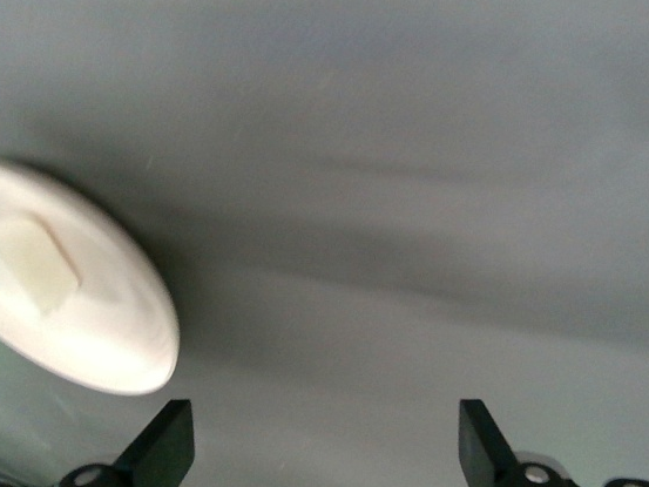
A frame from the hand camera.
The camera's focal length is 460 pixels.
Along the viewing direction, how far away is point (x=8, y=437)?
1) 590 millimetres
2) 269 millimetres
1)

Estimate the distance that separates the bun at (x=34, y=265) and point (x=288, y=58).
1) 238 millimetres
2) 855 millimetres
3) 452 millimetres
1)

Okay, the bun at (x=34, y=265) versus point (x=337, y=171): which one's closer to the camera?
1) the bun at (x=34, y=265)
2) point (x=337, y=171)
2)

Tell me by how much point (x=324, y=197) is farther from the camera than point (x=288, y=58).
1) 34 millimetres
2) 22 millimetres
1)

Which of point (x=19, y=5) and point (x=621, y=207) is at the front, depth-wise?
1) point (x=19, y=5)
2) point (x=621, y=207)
2)

